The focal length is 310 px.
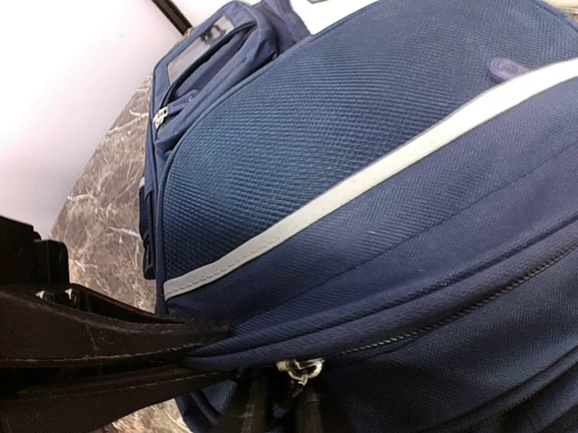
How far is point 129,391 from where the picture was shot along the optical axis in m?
0.07

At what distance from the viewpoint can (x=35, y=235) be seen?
10.8 cm

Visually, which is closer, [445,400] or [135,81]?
[445,400]

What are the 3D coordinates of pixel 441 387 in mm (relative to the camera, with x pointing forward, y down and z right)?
(78, 54, 50)

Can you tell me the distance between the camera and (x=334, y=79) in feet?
0.38

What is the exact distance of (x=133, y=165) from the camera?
1.386 ft

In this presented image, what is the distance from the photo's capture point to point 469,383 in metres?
0.07

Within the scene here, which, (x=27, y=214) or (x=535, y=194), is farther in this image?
(x=27, y=214)

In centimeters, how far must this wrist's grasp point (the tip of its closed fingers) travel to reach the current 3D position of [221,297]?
3.6

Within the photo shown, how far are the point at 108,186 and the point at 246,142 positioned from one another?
40.7cm

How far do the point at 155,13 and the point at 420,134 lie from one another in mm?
833

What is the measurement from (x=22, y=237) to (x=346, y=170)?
13.1 cm

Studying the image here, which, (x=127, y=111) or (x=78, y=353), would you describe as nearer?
(x=78, y=353)

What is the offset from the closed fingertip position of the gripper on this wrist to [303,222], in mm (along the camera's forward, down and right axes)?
(10, -50, 7)

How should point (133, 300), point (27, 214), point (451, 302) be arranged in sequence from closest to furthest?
point (451, 302) < point (133, 300) < point (27, 214)

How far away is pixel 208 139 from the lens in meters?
0.14

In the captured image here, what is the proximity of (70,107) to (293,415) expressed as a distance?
2.346 feet

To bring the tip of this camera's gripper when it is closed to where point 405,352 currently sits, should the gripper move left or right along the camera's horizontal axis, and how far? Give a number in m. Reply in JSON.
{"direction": "right", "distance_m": 0.037}

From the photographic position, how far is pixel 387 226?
91 mm

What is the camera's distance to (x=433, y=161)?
0.09 meters

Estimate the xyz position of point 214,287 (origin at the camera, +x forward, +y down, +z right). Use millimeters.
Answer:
(113, 26, -25)

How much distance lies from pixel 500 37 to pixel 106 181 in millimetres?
525

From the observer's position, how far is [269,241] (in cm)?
10.6

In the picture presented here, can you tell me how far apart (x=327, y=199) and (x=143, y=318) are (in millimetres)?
78

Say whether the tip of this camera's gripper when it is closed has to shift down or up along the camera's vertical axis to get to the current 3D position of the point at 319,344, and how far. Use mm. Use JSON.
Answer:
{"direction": "up", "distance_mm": 20}

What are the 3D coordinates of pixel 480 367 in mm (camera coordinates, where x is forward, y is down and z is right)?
(72, 45, 60)

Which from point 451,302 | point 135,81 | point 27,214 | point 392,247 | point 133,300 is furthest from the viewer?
point 135,81
